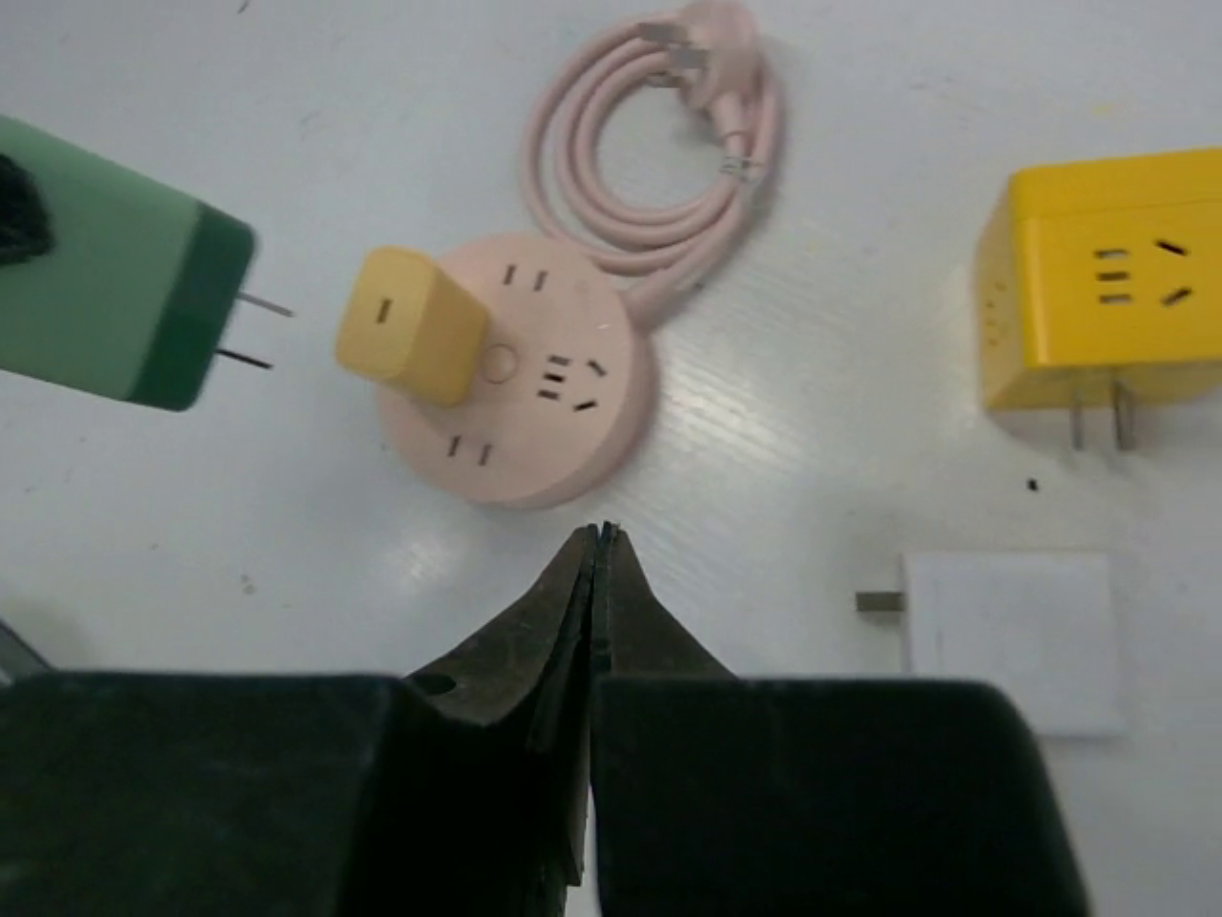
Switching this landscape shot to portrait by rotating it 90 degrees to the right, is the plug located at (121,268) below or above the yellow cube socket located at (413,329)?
above
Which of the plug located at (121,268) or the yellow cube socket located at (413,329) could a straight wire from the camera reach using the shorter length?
the plug
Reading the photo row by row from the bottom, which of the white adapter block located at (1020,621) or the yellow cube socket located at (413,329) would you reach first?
the white adapter block
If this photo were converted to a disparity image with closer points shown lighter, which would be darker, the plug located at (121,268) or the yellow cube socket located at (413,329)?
the yellow cube socket
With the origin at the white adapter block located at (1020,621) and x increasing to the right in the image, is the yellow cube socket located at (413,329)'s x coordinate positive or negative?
negative
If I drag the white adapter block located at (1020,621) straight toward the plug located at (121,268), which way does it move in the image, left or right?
left
